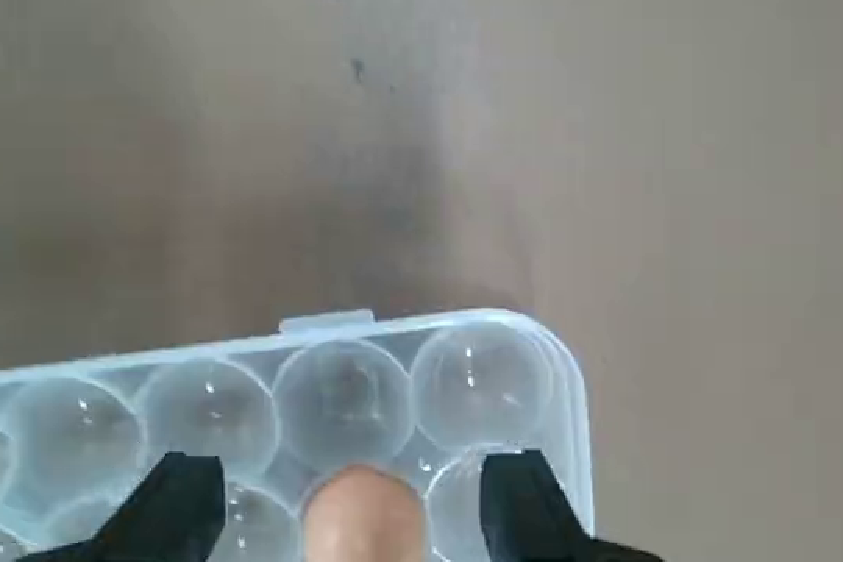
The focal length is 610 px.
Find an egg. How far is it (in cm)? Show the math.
Location: (362, 534)
Opposite edges: (303, 539), (426, 539)
Span in the image = 426 - 303 = 123 px
True span ≈ 4.3 cm
Depth = focal length * true span / span in the image = 610 * 4.3 / 123 = 21.3 cm
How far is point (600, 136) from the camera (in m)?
0.22
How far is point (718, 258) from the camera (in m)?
0.23
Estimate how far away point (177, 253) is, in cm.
22.5
